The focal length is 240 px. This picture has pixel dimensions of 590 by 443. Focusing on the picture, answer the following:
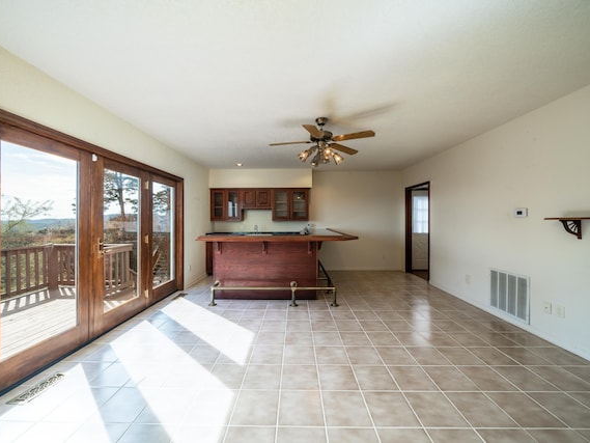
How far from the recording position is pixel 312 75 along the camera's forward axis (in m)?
2.04

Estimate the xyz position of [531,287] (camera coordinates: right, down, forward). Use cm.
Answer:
(272, 76, 283)

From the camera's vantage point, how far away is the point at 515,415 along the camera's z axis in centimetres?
161

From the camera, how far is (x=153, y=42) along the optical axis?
164 centimetres

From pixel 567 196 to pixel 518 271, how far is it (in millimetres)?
1009

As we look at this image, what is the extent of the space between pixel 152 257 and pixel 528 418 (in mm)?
4252

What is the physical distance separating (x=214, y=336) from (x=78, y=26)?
2.80m

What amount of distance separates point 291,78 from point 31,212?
2435 millimetres

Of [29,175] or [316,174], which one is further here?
[316,174]

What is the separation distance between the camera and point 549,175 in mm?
2618

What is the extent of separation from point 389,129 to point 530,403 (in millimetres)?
3019

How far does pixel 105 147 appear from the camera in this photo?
2656mm

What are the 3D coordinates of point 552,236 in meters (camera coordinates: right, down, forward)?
(2.72, 0.15, 2.60)

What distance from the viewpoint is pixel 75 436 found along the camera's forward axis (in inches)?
55.6

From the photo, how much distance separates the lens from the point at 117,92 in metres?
2.30

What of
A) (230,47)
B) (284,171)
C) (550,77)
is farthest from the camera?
(284,171)

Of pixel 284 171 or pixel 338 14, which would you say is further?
pixel 284 171

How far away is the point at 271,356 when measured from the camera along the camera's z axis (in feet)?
7.46

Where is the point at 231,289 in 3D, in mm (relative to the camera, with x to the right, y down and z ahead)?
(-1011, 1087, 3814)

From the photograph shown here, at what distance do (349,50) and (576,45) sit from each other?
157 centimetres

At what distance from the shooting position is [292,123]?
3098mm

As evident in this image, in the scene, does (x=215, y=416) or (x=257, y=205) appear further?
(x=257, y=205)

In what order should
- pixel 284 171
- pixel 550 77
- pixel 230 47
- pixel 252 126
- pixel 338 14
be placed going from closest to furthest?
pixel 338 14
pixel 230 47
pixel 550 77
pixel 252 126
pixel 284 171
